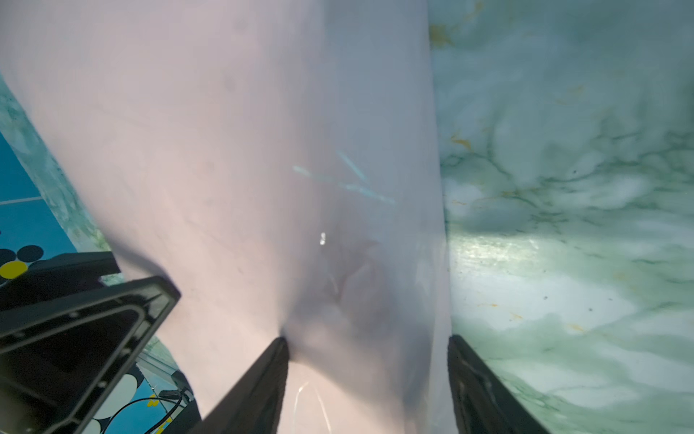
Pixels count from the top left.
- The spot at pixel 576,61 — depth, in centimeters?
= 8.4
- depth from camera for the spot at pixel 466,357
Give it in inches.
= 3.0
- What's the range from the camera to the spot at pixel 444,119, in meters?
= 0.108
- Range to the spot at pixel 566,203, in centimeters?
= 10.1
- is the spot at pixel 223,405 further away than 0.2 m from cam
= Nope
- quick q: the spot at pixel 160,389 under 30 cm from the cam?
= Nope
